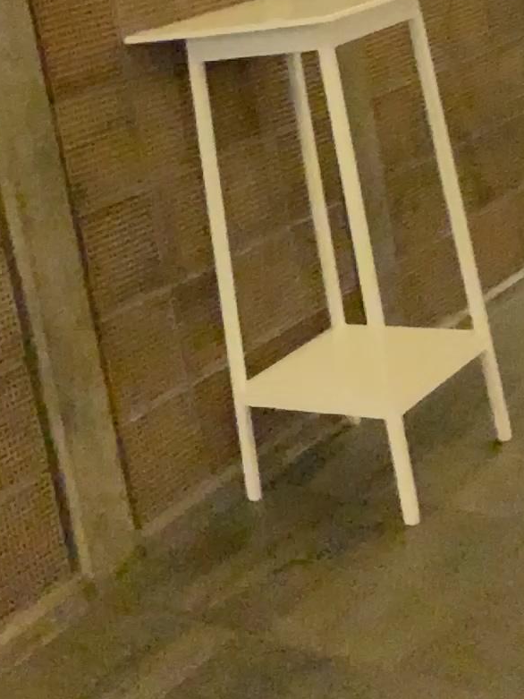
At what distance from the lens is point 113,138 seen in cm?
323

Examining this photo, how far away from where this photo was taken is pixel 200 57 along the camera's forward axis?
3022 millimetres

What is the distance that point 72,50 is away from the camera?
3.13 metres

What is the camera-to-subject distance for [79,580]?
3.24m

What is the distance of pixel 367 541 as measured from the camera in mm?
3305

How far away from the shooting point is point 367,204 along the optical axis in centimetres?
405

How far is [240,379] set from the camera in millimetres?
3567

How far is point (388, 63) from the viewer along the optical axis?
3.99 m

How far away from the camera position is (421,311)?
4.32 metres
